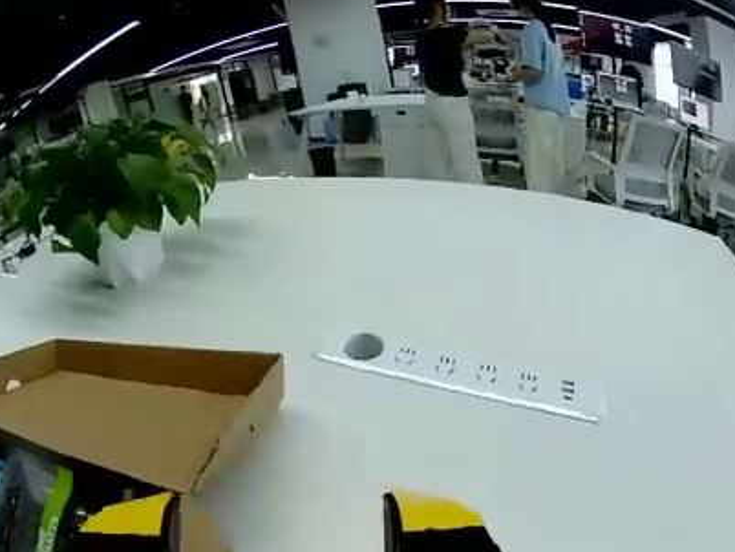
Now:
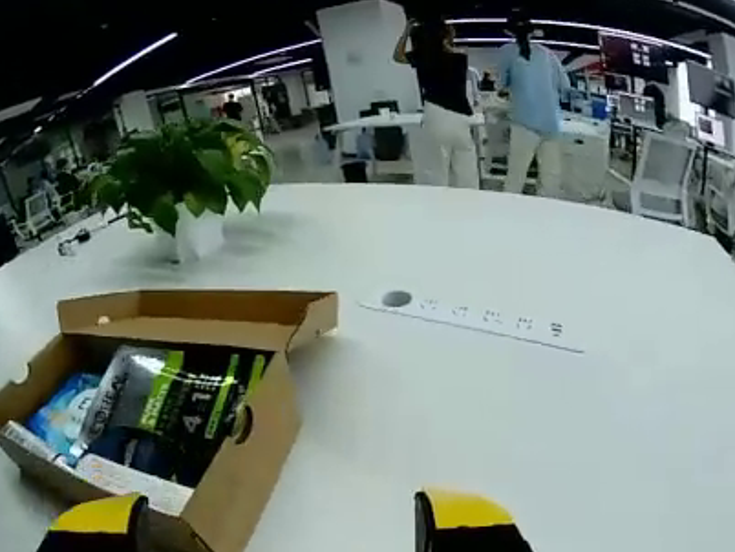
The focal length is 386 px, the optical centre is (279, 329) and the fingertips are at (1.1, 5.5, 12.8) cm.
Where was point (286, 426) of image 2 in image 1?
out of view
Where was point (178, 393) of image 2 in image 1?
[71, 524]
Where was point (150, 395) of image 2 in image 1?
[42, 526]
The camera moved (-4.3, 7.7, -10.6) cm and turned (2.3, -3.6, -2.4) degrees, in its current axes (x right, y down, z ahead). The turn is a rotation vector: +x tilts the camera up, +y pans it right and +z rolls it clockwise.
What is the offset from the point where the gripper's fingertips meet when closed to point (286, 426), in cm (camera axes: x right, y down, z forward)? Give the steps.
Same point in image 1: out of view, so can't triangulate
Depth by eye: about 30.9 cm
Right of the camera = (x - centre x) * depth / focal length = (286 - 279) * 30.9 / 386 = 0.6 cm
Down from the camera = (y - centre y) * depth / focal length = (426 - 329) * 30.9 / 386 = 7.8 cm
Offset = (right, down, depth) - fingertips = (0.6, 7.8, 30.9) - (1.1, 5.5, 12.8) = (-0.5, 2.3, 18.1) cm
Between the fingers? no
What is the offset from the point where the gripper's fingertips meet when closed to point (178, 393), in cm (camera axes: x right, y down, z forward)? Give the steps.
Same point in image 1: (71, 524)
Lens distortion: too large to triangulate
Depth by eye: about 29.7 cm
Right of the camera: about -8.1 cm
Down from the camera: about 5.1 cm
Offset = (right, down, depth) - fingertips = (-8.1, 5.1, 29.7) - (1.1, 5.5, 12.8) = (-9.2, -0.4, 16.9) cm
Between the fingers? no
